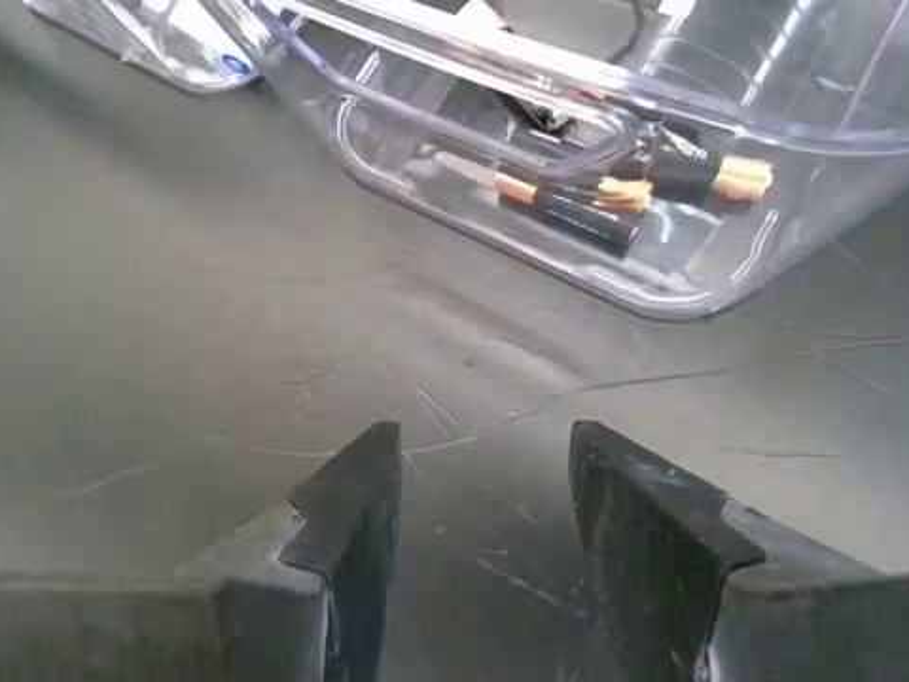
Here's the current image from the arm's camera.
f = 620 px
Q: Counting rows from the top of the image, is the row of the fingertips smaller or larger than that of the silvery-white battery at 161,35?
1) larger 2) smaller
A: 1
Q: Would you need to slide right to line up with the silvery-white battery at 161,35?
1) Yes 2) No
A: 2
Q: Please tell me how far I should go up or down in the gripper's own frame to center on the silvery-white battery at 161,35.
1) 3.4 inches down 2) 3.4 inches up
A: 2
